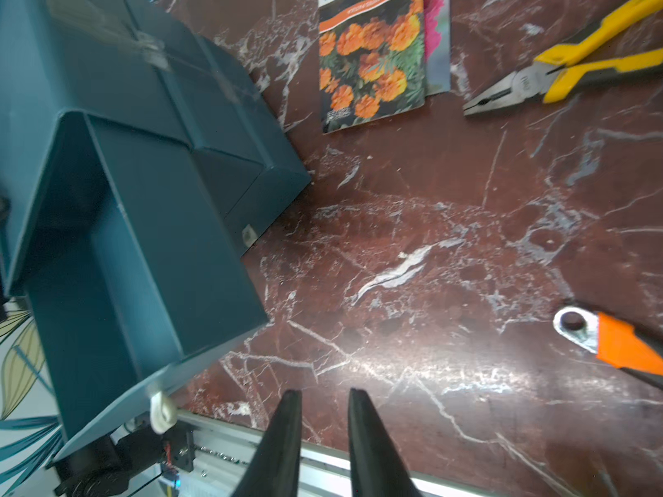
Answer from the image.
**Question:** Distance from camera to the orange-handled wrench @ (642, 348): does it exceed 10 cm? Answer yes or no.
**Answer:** Yes

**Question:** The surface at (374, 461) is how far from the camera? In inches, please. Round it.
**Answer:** Approximately 3 in

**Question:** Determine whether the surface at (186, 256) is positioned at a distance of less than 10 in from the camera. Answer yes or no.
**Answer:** Yes

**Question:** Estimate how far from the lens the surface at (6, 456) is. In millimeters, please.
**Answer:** Approximately 559 mm

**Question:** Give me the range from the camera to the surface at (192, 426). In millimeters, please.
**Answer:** Approximately 479 mm

